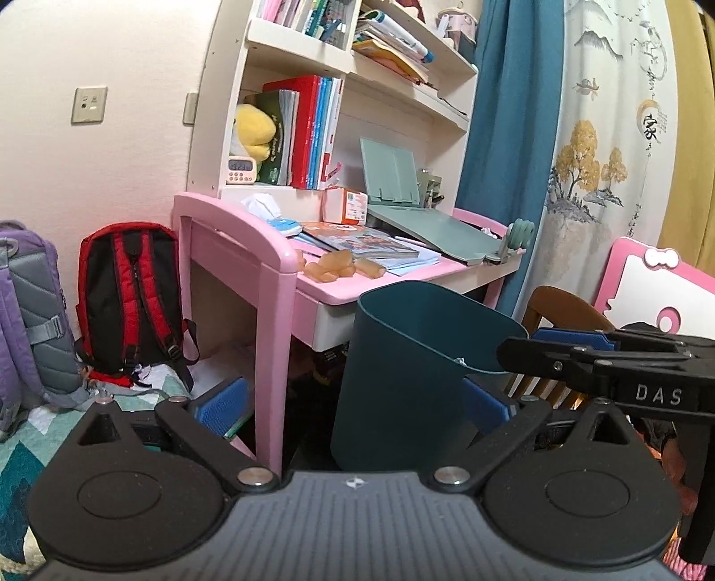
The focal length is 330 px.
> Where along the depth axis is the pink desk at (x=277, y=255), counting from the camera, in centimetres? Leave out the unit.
44.5
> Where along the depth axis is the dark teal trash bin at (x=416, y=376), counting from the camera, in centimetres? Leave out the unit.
35.9
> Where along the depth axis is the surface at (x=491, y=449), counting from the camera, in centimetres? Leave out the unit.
6.6
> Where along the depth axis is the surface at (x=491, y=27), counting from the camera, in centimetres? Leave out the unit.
101.3
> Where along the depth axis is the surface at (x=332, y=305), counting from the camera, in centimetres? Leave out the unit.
44.4
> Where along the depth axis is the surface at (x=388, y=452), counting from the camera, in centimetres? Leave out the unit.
41.8
